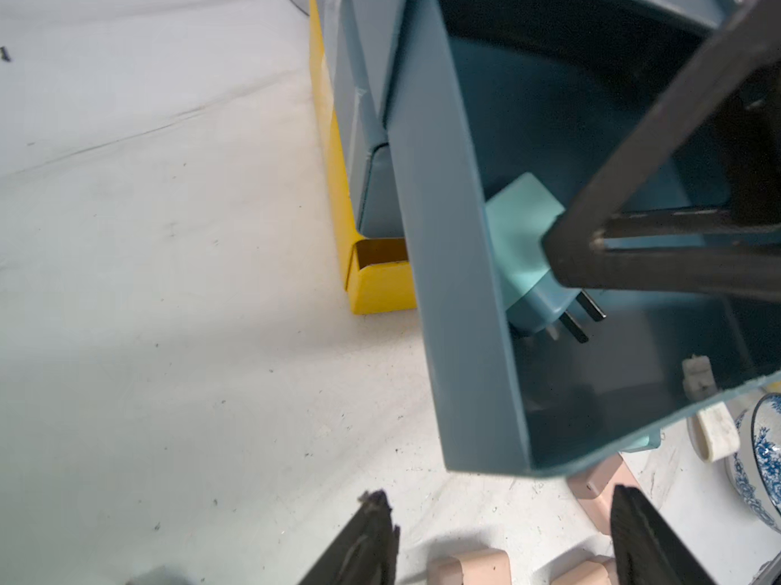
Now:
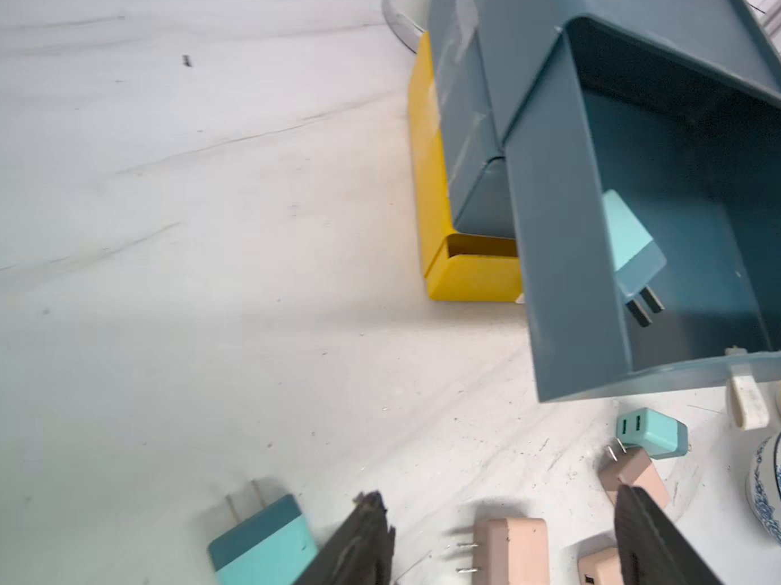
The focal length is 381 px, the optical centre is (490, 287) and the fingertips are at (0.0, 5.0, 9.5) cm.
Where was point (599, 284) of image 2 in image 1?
[487, 327]
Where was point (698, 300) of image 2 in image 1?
[653, 291]
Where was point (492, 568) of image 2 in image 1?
out of view
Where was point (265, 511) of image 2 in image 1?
out of view
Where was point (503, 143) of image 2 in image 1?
[384, 126]
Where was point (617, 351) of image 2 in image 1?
[510, 428]
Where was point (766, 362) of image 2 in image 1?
[733, 397]
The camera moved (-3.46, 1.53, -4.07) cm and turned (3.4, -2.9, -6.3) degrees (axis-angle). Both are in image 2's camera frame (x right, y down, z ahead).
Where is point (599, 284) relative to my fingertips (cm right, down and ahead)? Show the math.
In image 1: (487, 327)
Lens distortion: small
Corrected for the turn = (487, 327) rotated by (-3.4, 2.9, 6.3) degrees = (501, 351)
Disparity in x = 501 - 599 = -98 px
Pixels from centre = 501 - 490 = 11 px
Depth = (focal length · move right - pixels from centre · move ahead) / disparity = (381 · (-3.46) - 11 · (-4.07)) / (-98) = (-1318.26 - (-44.77)) / (-98) = -1273.49 / (-98) = 13.0 cm
Right of the camera = (x - centre x) · depth / focal length = (599 - 490) · 13.0 / 381 = 3.7 cm
Down from the camera = (y - centre y) · depth / focal length = (284 - 287) · 13.0 / 381 = -0.1 cm
Offset = (right, down, depth) - fingertips = (3.7, -0.1, 13.0) - (0.0, 5.0, 9.5) = (3.7, -5.1, 3.5) cm
Would closing now pinch that exact spot? no
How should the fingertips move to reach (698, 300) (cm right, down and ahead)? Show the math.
In image 1: (653, 291)
Lens distortion: small
Corrected for the turn = (653, 291) rotated by (-3.4, 2.9, 6.3) degrees = (674, 333)
Disparity in y = 333 - 300 = 33 px
Pixels from centre = 333 - 287 = 46 px
Depth = (focal length · move down - pixels from centre · move ahead) / disparity = (381 · 1.53 - 46 · (-4.07)) / 33 = (582.93 - (-187.22)) / 33 = 770.15 / 33 = 23.3 cm
Right of the camera ≈ 12.6 cm
Down from the camera ≈ 0.7 cm
Offset = (right, down, depth) - fingertips = (12.6, 0.7, 23.3) - (0.0, 5.0, 9.5) = (12.6, -4.3, 13.8) cm
Would closing now pinch that exact spot? no
